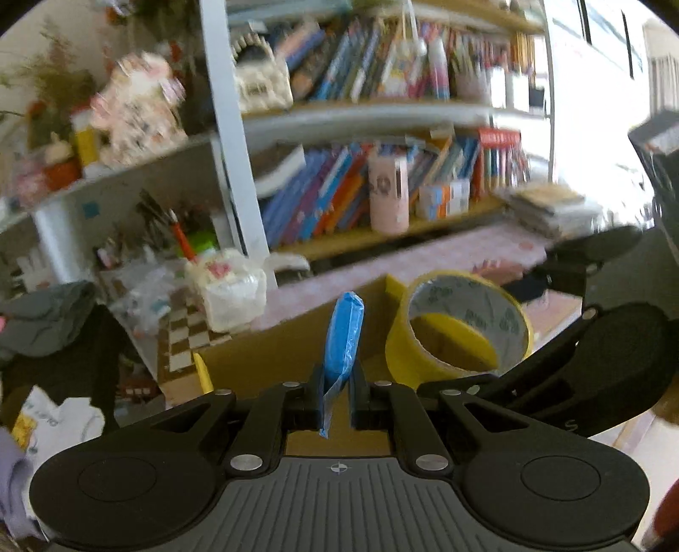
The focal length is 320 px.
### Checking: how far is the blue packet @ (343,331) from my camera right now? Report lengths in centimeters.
It's roughly 13.9 cm from the lens.

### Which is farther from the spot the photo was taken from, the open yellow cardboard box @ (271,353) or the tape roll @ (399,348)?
It's the open yellow cardboard box.

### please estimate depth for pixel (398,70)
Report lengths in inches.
Looks like 22.9 in.

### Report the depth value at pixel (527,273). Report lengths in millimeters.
The camera is 183 mm from pixel (527,273).

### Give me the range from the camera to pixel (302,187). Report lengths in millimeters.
Around 635 mm.

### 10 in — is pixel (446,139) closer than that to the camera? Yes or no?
no

